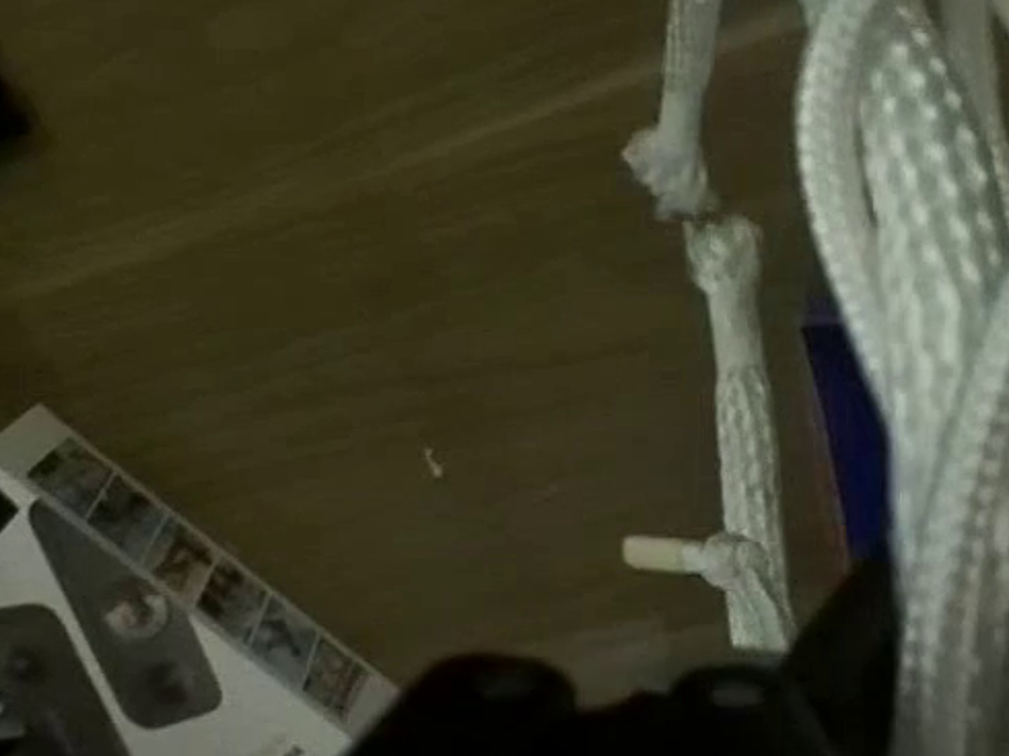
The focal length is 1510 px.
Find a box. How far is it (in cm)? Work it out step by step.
Position in the image: (77, 623)
Endpoints: (53, 739), (212, 543)
Size in pixels = sqrt((212 - 53)^2 + (739 - 543)^2) = 252 px
Physical size ≈ 12.0 cm
Depth = focal length * physical size / size in pixels = 1510 * 12.0 / 252 = 71.9 cm
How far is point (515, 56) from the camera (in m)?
0.639
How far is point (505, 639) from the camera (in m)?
0.762
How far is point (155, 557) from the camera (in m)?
0.700
